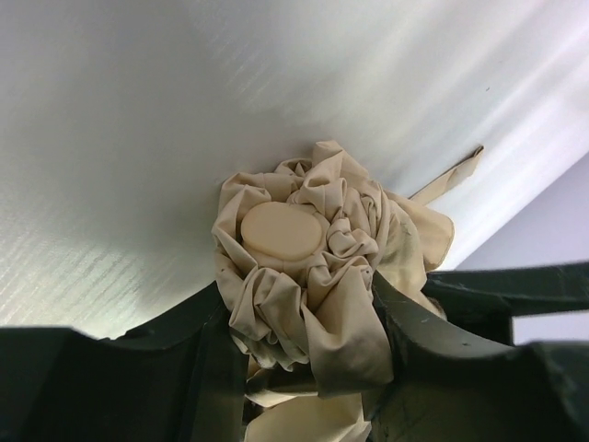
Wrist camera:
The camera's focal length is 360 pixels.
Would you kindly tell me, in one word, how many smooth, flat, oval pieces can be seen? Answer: One
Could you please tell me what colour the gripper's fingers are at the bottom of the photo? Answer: Black
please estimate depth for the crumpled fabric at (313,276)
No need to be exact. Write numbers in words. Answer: ninety-five millimetres
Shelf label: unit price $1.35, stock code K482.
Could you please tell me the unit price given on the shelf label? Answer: $1.35
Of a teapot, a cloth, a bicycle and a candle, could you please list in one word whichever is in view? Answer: Cloth
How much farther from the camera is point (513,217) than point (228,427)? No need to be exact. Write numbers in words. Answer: six hundred eighty-eight millimetres
